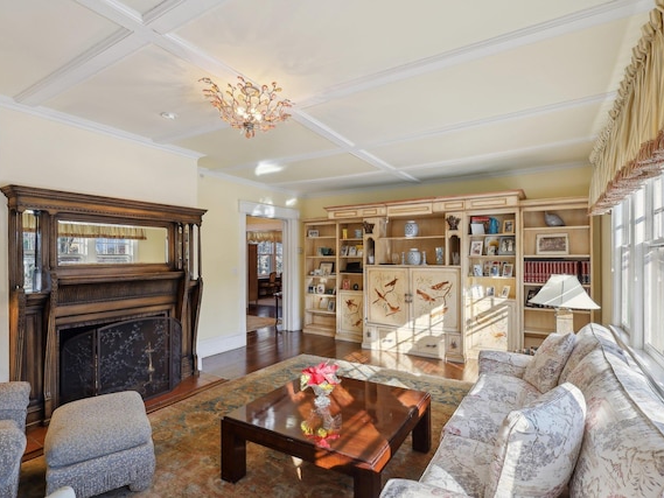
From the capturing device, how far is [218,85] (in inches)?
99.4

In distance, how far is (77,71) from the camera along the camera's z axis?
2379 millimetres

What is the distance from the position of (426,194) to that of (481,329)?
2185mm

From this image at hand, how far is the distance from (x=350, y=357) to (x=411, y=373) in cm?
100

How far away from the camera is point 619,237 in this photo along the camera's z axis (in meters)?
3.84

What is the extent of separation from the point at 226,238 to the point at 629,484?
4.96 meters

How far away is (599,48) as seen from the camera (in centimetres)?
209

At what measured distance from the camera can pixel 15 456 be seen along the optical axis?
1.68 meters

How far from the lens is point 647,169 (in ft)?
6.08

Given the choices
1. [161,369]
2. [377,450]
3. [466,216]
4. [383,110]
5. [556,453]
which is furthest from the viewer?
[466,216]

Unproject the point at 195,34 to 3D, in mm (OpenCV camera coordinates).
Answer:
(-729, -1145, 1957)

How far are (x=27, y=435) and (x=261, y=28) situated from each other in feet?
11.0

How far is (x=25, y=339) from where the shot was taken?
2906mm

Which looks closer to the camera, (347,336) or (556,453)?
(556,453)

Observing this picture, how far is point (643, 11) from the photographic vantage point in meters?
1.77

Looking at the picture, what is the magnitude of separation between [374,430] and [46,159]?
3.33 m

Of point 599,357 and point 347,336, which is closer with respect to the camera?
point 599,357

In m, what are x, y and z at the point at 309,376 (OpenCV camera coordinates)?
(-0.14, 0.81, 2.35)

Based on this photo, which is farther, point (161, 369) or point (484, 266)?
point (484, 266)

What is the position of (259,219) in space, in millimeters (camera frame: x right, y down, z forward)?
(-1937, -778, 9811)

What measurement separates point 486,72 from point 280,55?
131cm

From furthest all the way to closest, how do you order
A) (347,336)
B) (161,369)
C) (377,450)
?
(347,336) > (161,369) > (377,450)

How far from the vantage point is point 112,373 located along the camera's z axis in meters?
3.32
